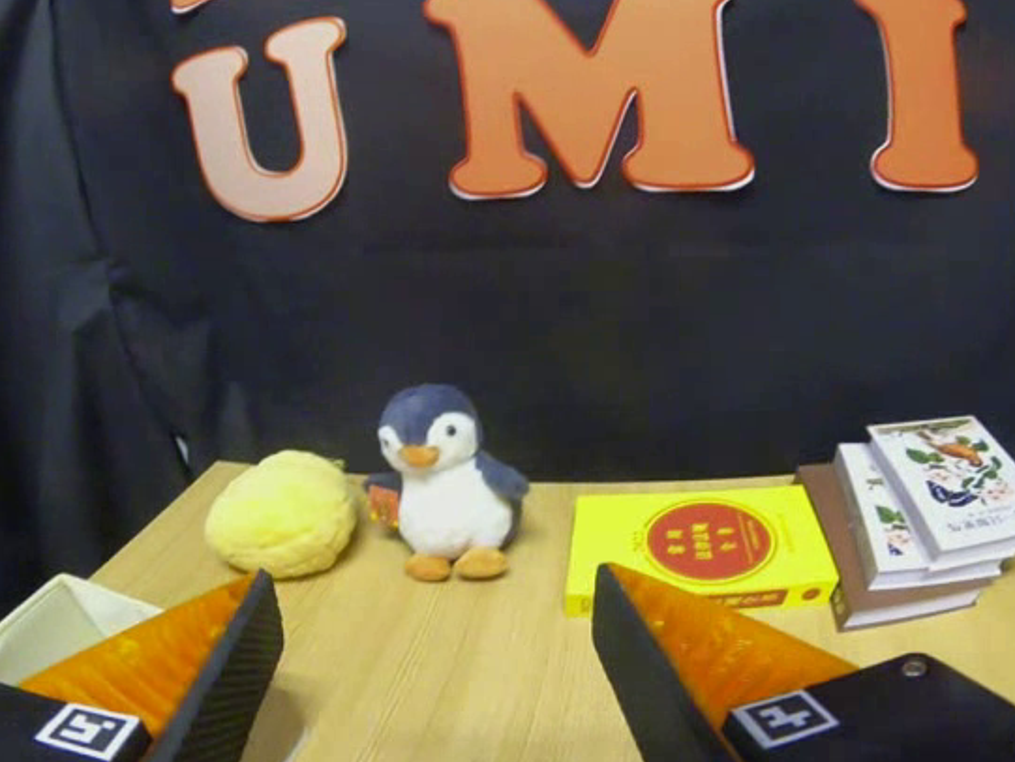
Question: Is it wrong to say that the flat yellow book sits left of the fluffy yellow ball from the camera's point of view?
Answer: yes

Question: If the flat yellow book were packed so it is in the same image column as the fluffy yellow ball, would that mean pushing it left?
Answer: yes

